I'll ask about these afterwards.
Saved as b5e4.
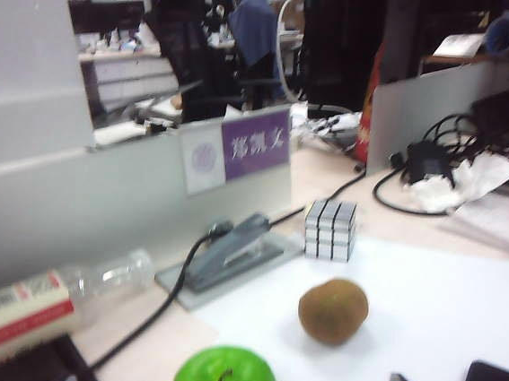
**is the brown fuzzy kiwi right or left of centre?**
Right

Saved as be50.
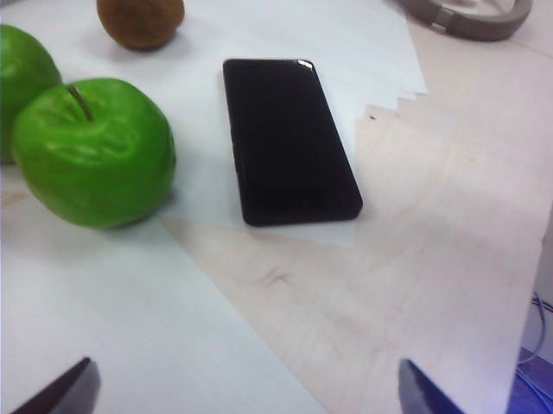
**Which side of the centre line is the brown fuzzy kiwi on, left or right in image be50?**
Left

